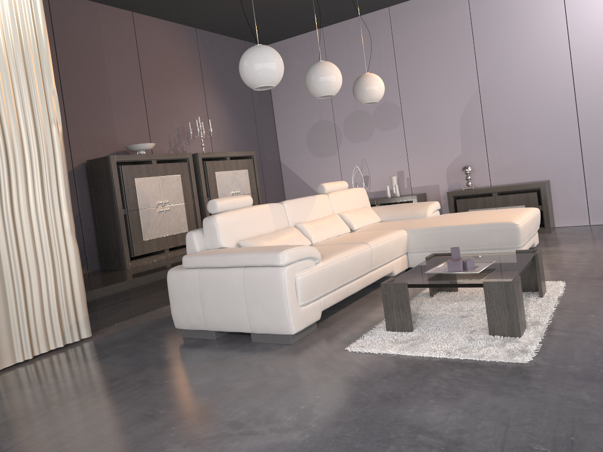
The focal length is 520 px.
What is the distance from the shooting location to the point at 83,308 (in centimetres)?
363

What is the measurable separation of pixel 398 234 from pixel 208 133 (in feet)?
10.8

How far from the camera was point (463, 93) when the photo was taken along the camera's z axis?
6.37 metres

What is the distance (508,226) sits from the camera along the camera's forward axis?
3927mm

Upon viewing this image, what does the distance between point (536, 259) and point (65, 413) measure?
2671 mm

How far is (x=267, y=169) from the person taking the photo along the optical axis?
759cm

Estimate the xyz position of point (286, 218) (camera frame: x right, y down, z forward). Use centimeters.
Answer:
(-12, 14, 409)

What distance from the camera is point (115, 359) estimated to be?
3.08 m

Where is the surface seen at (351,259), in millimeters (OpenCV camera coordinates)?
(330, 396, 3462)

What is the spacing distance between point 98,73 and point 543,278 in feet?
14.7

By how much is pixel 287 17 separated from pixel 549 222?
13.0ft

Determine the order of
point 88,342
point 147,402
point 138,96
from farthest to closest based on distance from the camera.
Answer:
point 138,96 > point 88,342 > point 147,402

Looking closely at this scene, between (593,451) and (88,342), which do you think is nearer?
(593,451)

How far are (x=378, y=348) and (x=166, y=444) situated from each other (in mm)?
1140

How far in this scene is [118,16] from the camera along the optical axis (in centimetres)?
557

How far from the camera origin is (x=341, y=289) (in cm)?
338

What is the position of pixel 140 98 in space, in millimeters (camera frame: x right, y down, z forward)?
(-1766, -1116, 5720)

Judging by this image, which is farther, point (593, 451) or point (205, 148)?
point (205, 148)

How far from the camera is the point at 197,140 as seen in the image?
6.42 meters

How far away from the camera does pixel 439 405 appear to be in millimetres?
1934

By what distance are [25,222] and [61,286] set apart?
1.61 ft

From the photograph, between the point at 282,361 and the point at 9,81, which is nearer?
the point at 282,361

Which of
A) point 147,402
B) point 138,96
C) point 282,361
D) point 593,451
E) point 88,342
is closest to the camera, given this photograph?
point 593,451
